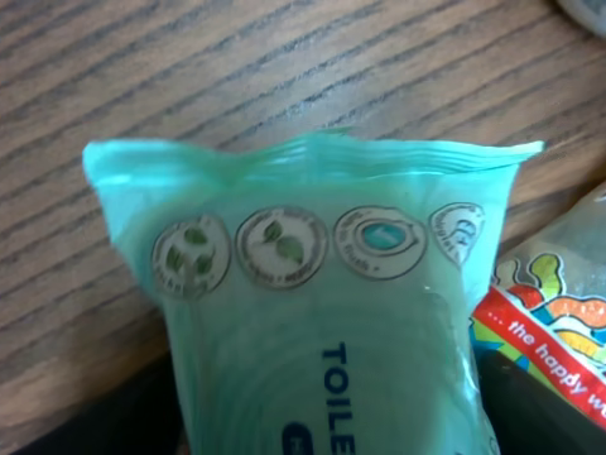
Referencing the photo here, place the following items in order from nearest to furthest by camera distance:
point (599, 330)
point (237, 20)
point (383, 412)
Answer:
point (383, 412) < point (599, 330) < point (237, 20)

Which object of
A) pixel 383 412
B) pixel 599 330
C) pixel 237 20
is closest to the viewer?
pixel 383 412

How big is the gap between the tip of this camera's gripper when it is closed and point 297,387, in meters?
0.036

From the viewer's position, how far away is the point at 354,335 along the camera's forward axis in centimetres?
6.1

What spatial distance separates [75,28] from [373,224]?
0.288ft

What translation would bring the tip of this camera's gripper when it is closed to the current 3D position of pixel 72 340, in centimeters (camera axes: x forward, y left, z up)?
(0.9, 6.1, 0.6)

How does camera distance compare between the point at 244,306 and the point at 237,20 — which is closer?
the point at 244,306

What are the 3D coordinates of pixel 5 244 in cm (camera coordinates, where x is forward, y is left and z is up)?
(10.2, 7.2, -0.4)

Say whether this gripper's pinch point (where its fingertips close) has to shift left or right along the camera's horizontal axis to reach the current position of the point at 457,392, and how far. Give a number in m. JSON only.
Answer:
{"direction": "right", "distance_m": 0.019}

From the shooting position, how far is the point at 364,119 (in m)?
0.104

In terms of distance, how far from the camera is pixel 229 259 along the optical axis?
6.8cm

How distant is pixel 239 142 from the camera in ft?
0.338

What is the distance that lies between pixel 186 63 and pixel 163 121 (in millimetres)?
15

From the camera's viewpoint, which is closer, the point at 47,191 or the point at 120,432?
the point at 120,432

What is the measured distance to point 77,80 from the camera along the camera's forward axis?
10.1cm

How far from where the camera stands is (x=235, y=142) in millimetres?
103

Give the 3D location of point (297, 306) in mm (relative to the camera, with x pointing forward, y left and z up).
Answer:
(63, 1, -12)

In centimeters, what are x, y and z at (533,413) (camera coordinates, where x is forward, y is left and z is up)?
(7.3, -4.3, -3.4)

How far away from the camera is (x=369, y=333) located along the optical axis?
0.060 metres

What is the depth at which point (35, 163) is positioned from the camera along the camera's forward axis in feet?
0.333

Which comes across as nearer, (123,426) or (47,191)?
(123,426)

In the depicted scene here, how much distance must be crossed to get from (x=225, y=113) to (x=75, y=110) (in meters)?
0.036

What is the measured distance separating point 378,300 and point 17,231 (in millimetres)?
91

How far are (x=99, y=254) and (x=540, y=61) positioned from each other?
124 mm

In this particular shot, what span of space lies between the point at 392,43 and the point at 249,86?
3.8 centimetres

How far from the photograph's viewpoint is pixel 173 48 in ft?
0.333
